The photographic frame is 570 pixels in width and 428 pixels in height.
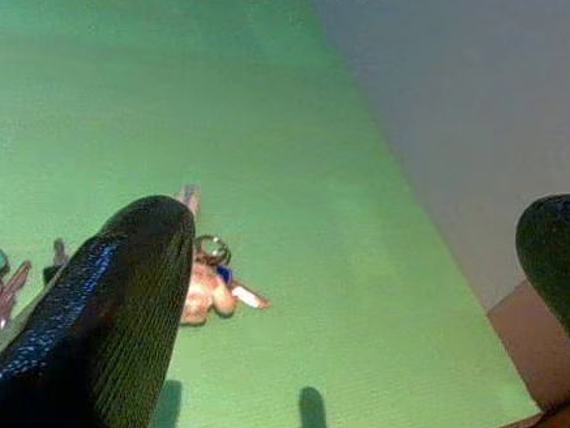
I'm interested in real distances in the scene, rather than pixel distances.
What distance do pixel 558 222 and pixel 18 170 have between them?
33.7 centimetres

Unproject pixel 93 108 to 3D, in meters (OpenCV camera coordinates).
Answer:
(-0.141, -0.078, 0.400)

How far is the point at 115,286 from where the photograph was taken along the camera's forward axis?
2.79 inches

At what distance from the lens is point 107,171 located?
0.367 metres

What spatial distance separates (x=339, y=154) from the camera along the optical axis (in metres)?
0.460

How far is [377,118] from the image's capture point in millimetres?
512

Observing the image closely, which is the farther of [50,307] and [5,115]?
[5,115]

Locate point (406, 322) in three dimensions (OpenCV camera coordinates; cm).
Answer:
(8.4, 7.5, 36.3)

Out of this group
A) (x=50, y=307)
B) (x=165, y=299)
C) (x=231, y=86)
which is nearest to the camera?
(x=50, y=307)

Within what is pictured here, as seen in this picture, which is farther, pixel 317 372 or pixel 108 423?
pixel 317 372

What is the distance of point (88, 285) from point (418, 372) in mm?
306

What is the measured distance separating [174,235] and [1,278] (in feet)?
0.809

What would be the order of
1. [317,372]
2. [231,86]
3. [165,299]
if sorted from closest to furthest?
[165,299] → [317,372] → [231,86]

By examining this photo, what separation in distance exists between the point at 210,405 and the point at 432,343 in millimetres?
157

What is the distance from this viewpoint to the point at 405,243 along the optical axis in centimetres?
41.5

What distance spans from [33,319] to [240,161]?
1.155ft

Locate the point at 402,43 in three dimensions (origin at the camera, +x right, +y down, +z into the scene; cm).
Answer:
(10.8, -15.6, 47.2)

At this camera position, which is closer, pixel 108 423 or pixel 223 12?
pixel 108 423

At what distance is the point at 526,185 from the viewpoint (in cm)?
35.5

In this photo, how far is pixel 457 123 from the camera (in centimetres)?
41.4

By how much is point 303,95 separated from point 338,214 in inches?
5.70

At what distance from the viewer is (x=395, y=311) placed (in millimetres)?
366

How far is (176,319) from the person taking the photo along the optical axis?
9.7 cm
